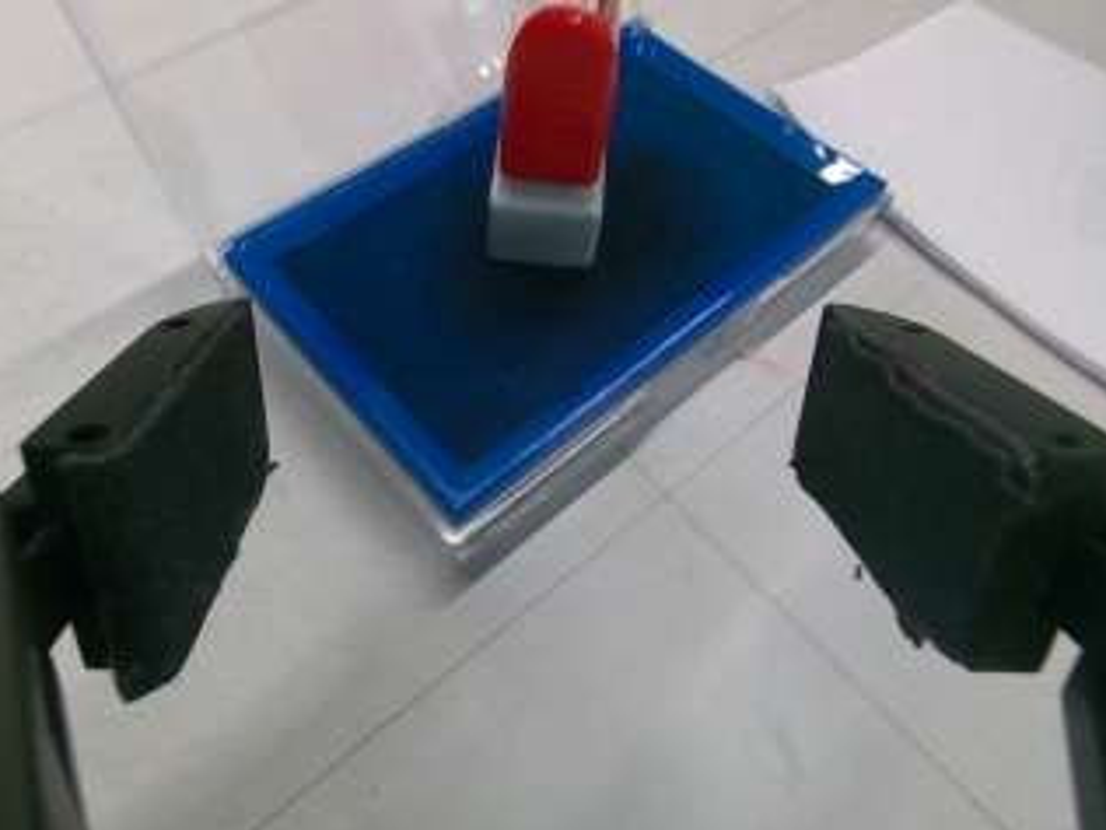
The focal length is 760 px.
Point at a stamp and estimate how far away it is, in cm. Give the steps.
Position in the image: (554, 134)
Edge pixels: (503, 125), (607, 136)
Size in the image = √((607 - 503)² + (136 - 125)²) = 105 px
Actual size ≈ 1.9 cm
Distance = focal length · actual size / size in the image = 760 · 1.9 / 105 = 13.8 cm
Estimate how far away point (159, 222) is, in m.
0.190
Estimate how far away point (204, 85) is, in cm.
21.8
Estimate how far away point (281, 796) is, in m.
0.125
